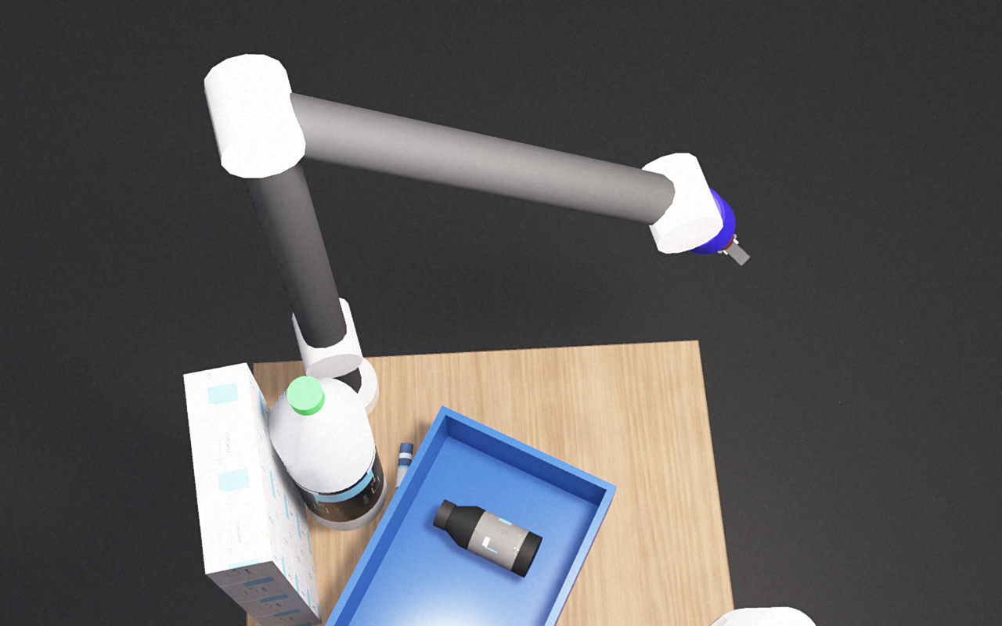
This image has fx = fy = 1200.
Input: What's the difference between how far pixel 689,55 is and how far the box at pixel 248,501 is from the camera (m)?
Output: Approximately 1.32 meters
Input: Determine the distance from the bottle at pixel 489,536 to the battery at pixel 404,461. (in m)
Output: Approximately 0.13 meters
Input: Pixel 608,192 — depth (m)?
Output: Approximately 0.95 meters
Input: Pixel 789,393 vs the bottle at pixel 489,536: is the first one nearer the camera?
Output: No
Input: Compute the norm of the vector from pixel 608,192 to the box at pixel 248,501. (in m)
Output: Approximately 0.38 meters
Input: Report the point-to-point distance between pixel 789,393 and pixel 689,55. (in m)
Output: Approximately 0.69 meters
